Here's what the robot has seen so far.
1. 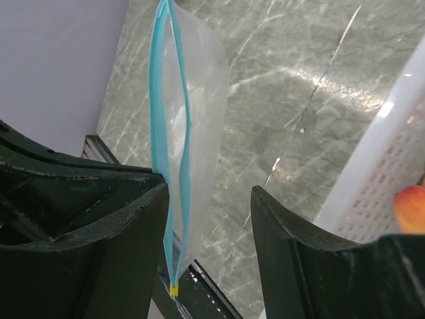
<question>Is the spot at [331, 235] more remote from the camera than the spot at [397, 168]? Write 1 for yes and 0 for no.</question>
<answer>0</answer>
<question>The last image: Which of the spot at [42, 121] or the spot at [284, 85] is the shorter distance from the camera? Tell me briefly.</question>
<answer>Pretty sure it's the spot at [284, 85].</answer>
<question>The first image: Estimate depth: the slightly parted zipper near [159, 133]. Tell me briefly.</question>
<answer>I'd estimate 18.8 centimeters.</answer>
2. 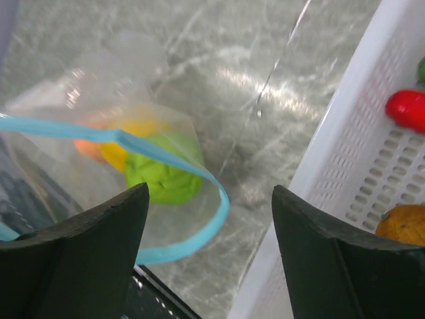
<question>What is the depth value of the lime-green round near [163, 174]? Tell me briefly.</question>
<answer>Estimated at 21.4 centimeters.</answer>
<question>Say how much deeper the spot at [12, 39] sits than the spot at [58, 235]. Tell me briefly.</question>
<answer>Around 41.5 centimeters, I think.</answer>
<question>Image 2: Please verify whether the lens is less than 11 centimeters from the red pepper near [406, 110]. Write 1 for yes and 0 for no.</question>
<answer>0</answer>
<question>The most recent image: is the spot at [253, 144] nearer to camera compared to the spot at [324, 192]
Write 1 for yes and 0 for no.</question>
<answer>0</answer>
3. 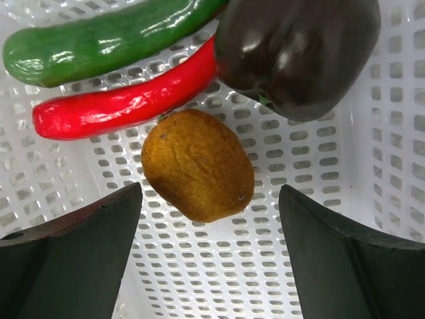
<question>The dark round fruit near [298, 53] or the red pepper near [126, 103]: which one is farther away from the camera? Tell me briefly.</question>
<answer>The red pepper is more distant.</answer>
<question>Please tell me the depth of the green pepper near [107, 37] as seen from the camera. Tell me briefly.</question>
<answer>It's about 13.8 centimeters away.</answer>
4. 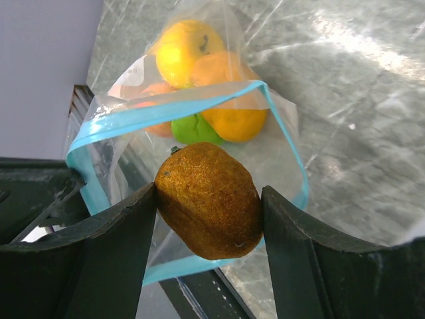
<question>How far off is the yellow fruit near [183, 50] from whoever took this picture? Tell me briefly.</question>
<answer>The yellow fruit near [183, 50] sits about 27.5 centimeters away.</answer>
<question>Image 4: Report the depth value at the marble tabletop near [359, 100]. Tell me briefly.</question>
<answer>It's roughly 23.0 centimeters from the lens.</answer>
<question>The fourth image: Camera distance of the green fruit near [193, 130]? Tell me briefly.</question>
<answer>Estimated at 28.6 centimeters.</answer>
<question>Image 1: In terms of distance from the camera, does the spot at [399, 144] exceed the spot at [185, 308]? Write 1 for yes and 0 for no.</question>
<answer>0</answer>
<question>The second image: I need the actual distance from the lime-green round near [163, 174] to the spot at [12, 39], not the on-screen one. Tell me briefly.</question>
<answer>Approximately 50.5 centimeters.</answer>
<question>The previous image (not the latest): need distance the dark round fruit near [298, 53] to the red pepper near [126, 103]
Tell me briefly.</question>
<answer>About 9.7 centimeters.</answer>
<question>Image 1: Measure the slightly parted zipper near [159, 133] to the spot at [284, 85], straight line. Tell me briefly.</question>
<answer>approx 18.9 centimeters</answer>
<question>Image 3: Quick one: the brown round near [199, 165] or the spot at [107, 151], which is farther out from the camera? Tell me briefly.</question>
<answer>The spot at [107, 151] is further.</answer>
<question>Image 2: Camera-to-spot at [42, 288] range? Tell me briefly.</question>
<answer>Close to 6.3 centimeters.</answer>
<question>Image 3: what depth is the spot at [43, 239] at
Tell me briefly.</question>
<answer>I'd estimate 7.1 centimeters.</answer>
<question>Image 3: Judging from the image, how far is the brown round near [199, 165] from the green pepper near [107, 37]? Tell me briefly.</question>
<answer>They're about 8.5 centimeters apart.</answer>
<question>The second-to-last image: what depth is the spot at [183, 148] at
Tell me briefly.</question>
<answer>It's about 13.1 centimeters away.</answer>
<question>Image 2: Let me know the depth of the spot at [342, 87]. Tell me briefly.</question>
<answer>The camera is 16.1 centimeters from the spot at [342, 87].</answer>
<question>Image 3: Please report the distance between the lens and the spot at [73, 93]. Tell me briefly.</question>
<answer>Approximately 18.2 centimeters.</answer>
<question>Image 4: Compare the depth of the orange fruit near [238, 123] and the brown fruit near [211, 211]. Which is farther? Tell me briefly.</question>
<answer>The orange fruit, it's more distant.</answer>
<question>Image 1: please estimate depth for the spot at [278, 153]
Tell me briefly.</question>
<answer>31.9 centimeters or so.</answer>
